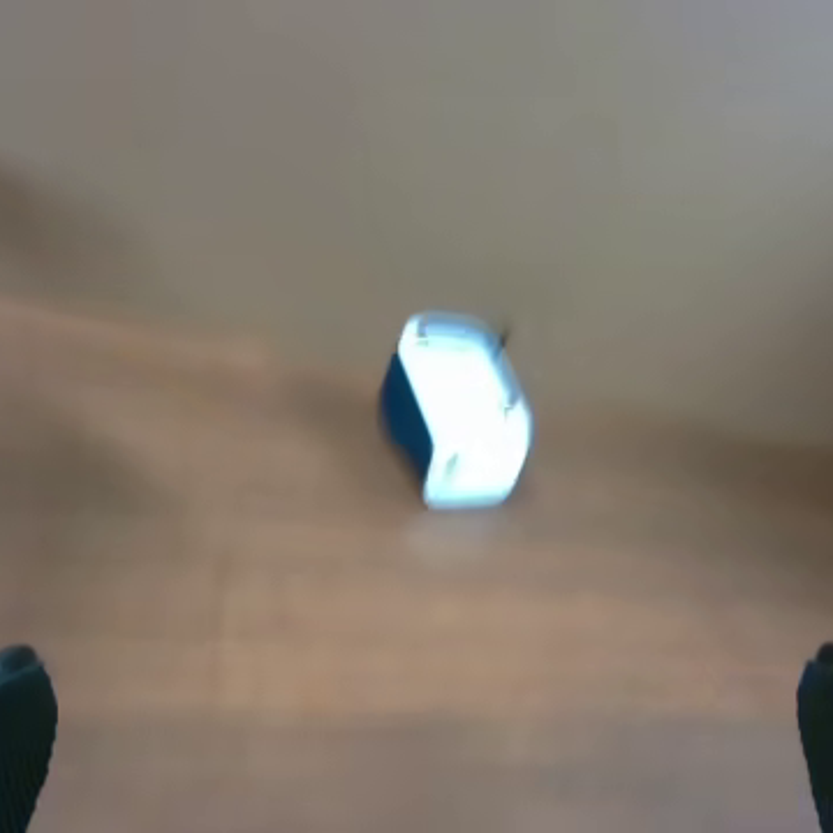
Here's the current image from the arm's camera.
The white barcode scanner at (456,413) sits 55.8 centimeters from the camera.
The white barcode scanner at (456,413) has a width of 11.1 centimeters.
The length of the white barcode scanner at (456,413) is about 16.1 centimeters.
